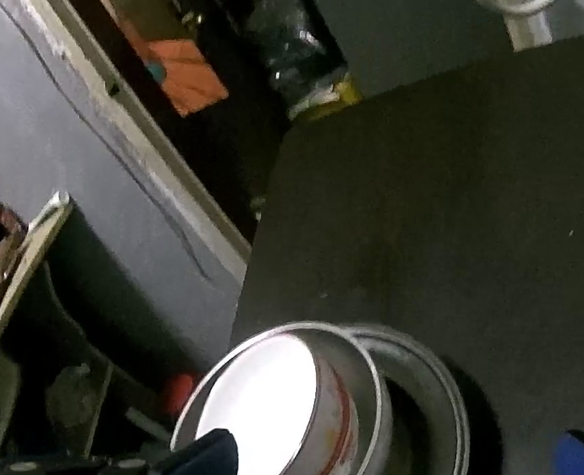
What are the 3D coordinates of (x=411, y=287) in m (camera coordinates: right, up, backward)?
(0.078, -0.032, -0.321)

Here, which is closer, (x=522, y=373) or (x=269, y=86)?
(x=522, y=373)

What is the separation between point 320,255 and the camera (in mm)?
400

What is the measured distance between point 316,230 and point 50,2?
2.401ft

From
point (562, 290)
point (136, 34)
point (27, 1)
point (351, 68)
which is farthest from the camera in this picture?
point (136, 34)

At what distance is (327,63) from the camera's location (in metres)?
1.66

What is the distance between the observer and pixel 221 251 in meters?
1.10

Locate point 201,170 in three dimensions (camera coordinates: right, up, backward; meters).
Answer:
(-0.200, 0.149, -1.080)

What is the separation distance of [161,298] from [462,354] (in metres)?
1.02

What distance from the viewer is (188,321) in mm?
1237

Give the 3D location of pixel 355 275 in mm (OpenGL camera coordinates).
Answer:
(46, -28, -360)

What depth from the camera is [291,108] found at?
1718mm

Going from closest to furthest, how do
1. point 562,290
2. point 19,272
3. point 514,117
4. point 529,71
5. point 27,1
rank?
point 562,290 → point 514,117 → point 529,71 → point 27,1 → point 19,272

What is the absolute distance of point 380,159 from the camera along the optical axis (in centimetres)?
46.1

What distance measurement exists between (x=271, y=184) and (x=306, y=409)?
368 mm

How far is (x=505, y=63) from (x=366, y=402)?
0.44 m

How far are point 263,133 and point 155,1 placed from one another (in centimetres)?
59.5

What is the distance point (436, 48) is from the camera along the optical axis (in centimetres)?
110.7

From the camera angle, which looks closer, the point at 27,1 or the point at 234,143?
the point at 27,1

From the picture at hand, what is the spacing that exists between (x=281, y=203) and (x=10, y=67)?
722mm

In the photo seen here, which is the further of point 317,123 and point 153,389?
point 153,389

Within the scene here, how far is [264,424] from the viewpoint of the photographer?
0.20 metres

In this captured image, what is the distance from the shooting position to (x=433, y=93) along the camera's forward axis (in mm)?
512
